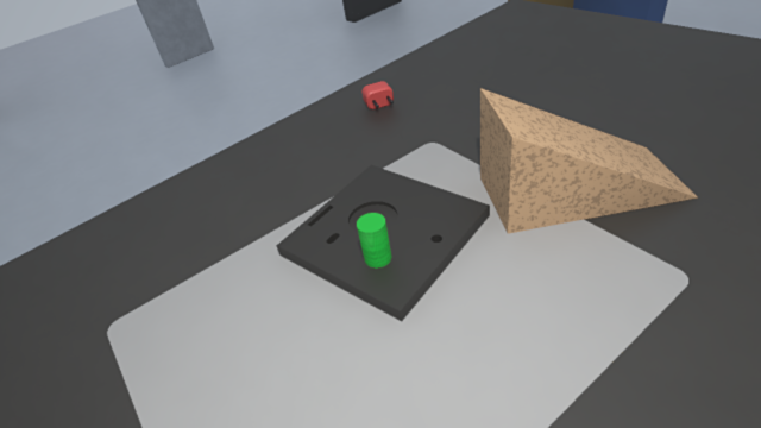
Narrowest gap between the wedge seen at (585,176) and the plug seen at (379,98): 18.0 centimeters
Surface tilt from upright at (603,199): 0 deg
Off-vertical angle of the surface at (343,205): 90 deg
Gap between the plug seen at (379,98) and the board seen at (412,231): 12.5 centimeters
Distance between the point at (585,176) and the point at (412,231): 14.8 centimeters
